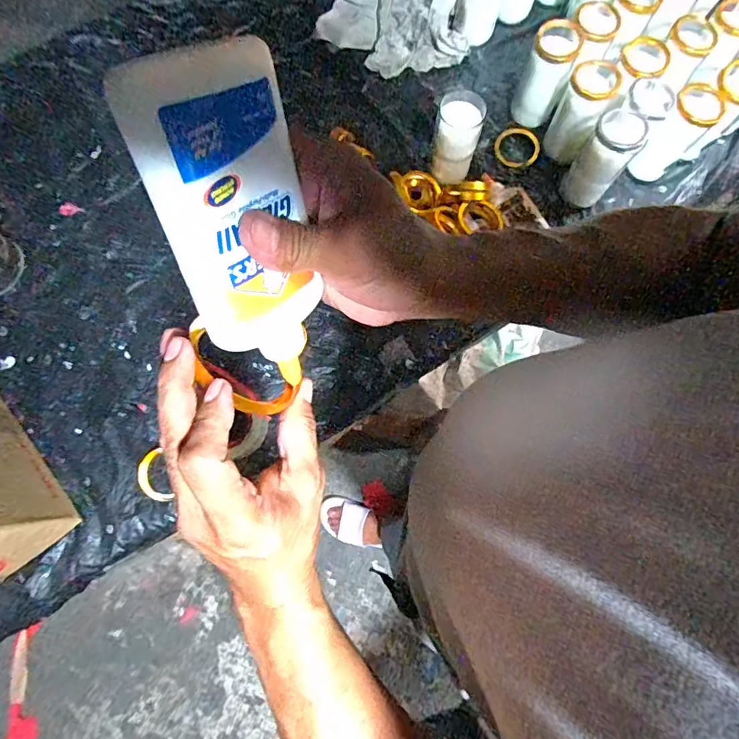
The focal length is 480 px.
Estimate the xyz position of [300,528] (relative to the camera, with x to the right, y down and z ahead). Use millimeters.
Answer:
(-39, 90, 271)

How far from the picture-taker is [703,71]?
73.0 centimetres

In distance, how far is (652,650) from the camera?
0.543 feet

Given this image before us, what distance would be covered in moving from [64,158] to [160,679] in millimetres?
1186

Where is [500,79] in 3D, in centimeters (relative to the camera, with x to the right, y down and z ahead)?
(22.1, -48.9, 80.6)

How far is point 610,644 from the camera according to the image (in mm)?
178

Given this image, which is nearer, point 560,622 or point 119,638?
point 560,622

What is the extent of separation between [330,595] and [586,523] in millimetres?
1216

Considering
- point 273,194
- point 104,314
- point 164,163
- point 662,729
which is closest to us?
point 662,729

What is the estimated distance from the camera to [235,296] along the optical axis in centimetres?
23.1

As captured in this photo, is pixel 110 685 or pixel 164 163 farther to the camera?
pixel 110 685

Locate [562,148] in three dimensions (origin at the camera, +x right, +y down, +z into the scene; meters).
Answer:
(0.297, -0.339, 0.736)

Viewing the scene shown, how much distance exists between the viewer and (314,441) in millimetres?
289

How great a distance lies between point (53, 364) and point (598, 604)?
2.487 ft

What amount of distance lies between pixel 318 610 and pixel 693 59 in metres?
0.844

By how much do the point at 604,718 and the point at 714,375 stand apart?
5.81 inches

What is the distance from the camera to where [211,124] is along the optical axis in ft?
0.626

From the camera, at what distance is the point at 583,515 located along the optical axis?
0.714ft

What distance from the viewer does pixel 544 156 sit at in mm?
773

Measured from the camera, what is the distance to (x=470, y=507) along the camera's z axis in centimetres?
28.3

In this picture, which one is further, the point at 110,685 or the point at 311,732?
the point at 110,685

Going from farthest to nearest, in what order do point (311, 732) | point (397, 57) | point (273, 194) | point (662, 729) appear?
1. point (397, 57)
2. point (311, 732)
3. point (273, 194)
4. point (662, 729)

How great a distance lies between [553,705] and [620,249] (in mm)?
247
